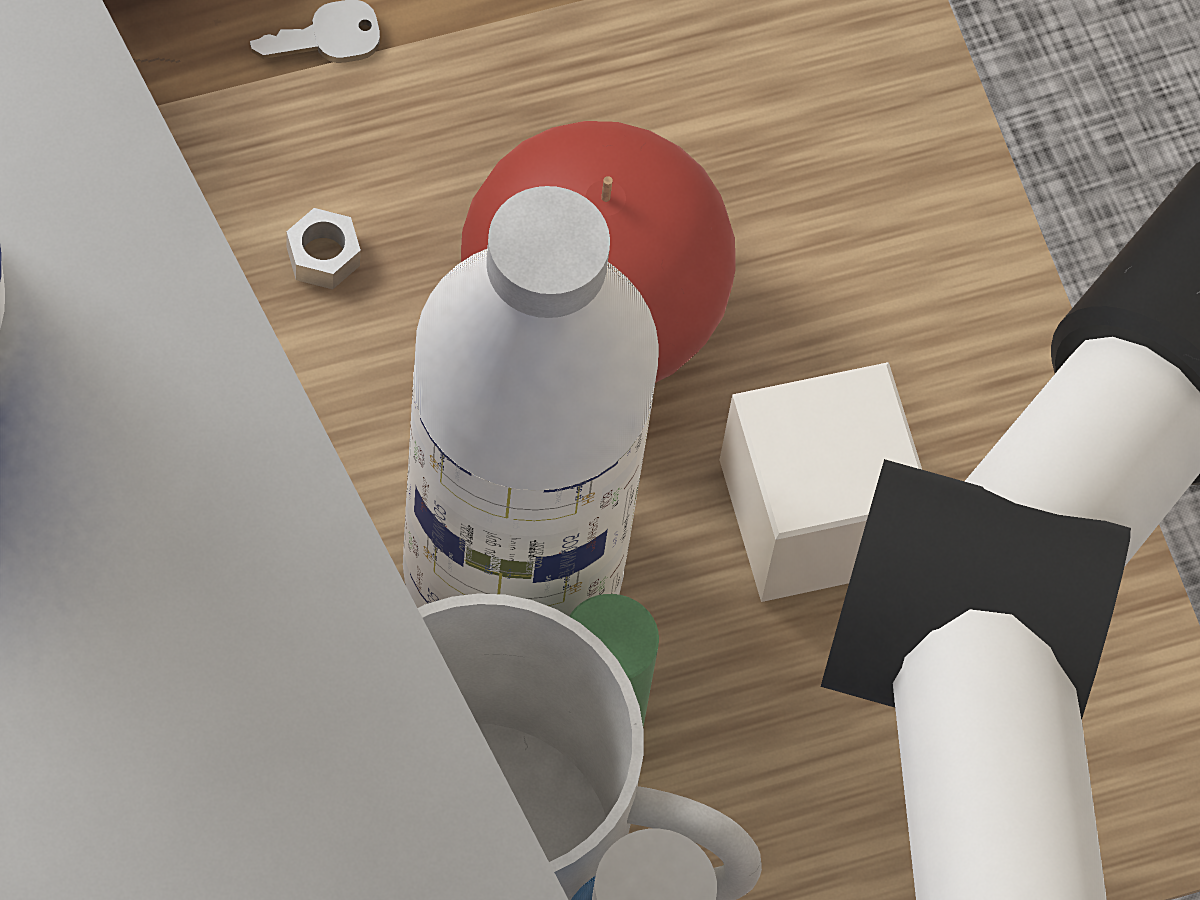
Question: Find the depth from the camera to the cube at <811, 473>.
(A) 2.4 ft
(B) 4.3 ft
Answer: B

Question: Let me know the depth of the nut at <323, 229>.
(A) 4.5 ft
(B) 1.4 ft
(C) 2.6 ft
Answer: A

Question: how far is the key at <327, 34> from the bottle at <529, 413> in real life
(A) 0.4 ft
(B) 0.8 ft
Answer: B

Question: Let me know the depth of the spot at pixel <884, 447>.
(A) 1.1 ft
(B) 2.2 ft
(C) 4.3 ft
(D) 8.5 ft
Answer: C

